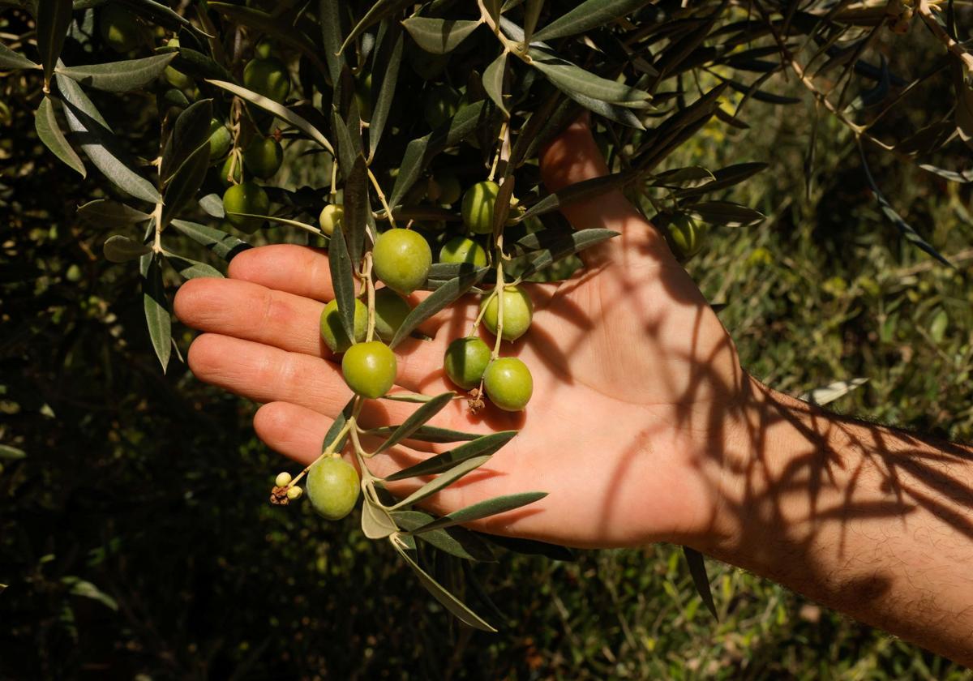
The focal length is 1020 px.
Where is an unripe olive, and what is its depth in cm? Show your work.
Pixel: (402, 259)
Opposite edges: (389, 229), (414, 289)
Span in the image = √((414 − 389)² + (289 − 229)²) = 65 px
True span ≈ 2.0 cm
Depth = focal length × true span / span in the image = 1020 × 2.0 / 65 = 31.4 cm
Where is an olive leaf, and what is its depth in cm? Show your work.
Pixel: (453, 456)
Opposite edges: (385, 478), (516, 434)
Span in the image = √((516 − 385)² + (478 − 434)²) = 138 px
True span ≈ 4.6 cm
Depth = focal length × true span / span in the image = 1020 × 4.6 / 138 = 34.0 cm
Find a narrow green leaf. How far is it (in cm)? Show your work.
Pixel: (482, 510)
Opposite edges: (414, 530), (546, 492)
Span in the image = √((546 − 414)² + (530 − 492)²) = 137 px
True span ≈ 4.4 cm
Depth = focal length × true span / span in the image = 1020 × 4.4 / 137 = 32.8 cm
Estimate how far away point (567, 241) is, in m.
0.357
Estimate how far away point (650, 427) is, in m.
0.455
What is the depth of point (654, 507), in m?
0.443
